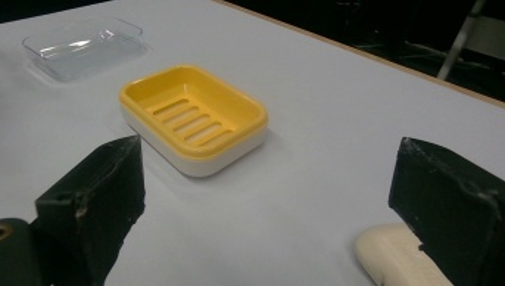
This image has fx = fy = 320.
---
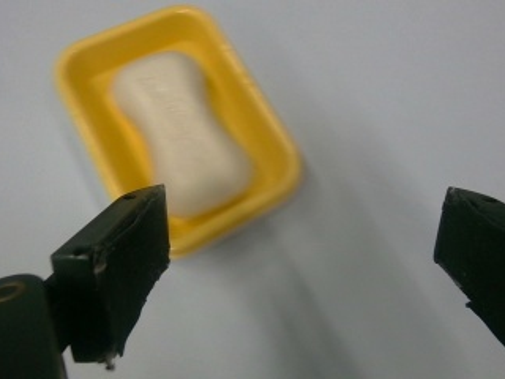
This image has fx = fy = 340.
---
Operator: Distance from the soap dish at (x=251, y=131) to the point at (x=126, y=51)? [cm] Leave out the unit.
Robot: 8.6
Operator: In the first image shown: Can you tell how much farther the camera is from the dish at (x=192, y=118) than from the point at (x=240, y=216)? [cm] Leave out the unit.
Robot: 6.8
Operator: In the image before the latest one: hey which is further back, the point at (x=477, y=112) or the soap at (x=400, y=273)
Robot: point at (x=477, y=112)
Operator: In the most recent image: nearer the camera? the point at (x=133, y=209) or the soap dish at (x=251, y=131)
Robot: point at (x=133, y=209)
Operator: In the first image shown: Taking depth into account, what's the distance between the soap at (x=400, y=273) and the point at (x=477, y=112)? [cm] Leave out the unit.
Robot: 28.6
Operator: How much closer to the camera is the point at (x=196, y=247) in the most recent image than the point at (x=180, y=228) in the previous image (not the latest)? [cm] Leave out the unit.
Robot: 6.9
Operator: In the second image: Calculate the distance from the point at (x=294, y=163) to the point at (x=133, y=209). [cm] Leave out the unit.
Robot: 11.0
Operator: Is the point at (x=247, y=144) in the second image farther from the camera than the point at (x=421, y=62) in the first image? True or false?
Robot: false
